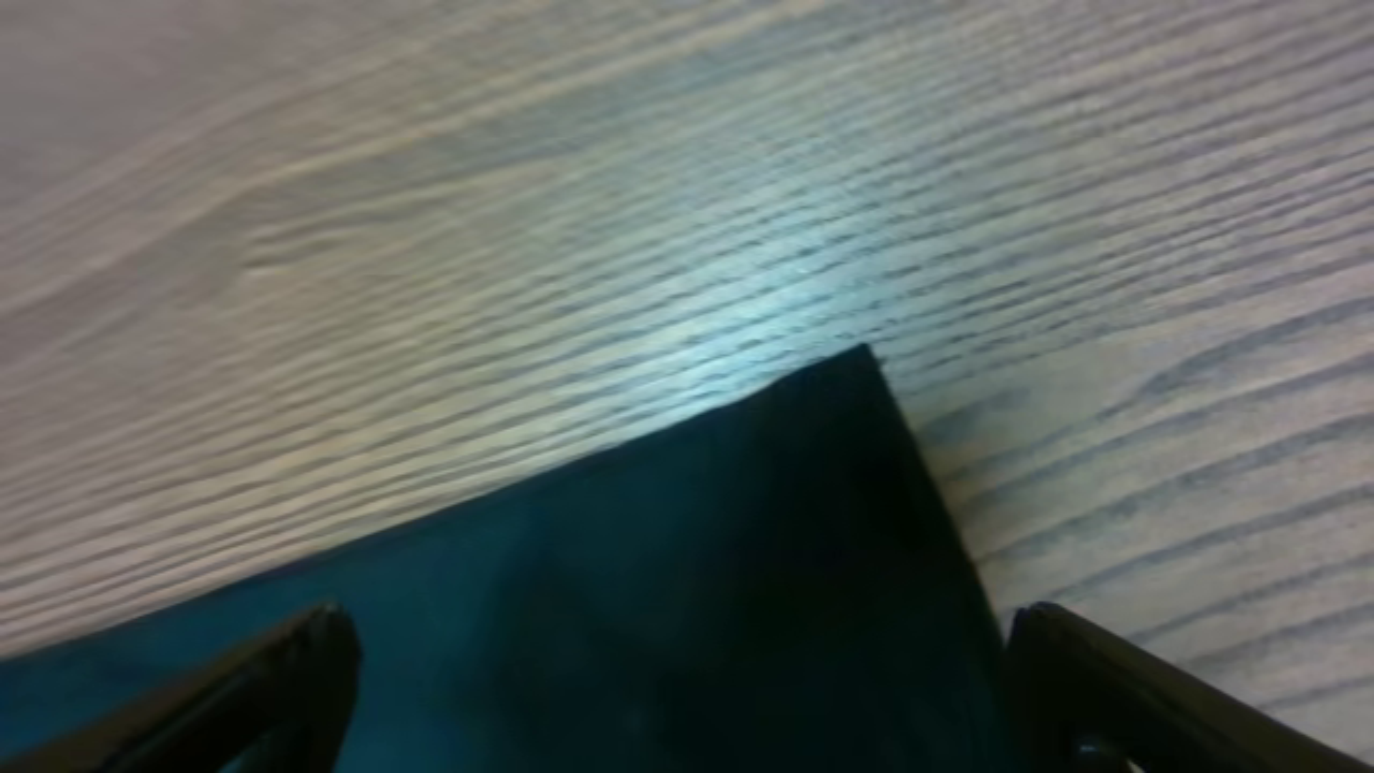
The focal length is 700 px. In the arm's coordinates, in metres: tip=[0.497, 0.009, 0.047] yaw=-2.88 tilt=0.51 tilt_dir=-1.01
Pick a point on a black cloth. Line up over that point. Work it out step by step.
Black cloth: pixel (694, 608)
Going straight down, the gripper lands at: (722, 564)
Gap right in the image ≈ -0.006 m
Gap up in the image ≈ -0.010 m
Image right, in the arm's axes = (cos(yaw), sin(yaw)) = (cos(-2.88), sin(-2.88)) = (-0.966, -0.259)
Image up, in the arm's axes = (-sin(yaw), cos(yaw)) = (0.259, -0.966)
Move = gap right · image right + gap up · image up = -0.006 · (-0.966, -0.259) + (-0.010) · (0.259, -0.966) = (0.003, 0.011) m
New position = tip + move = (0.497, 0.009) + (0.003, 0.011) = (0.500, 0.020) m
Distance to move = √(0.003² + 0.011²) = 0.011 m
Lined up to begin with (within 0.02 m)? 0.011 < 0.02, so yes
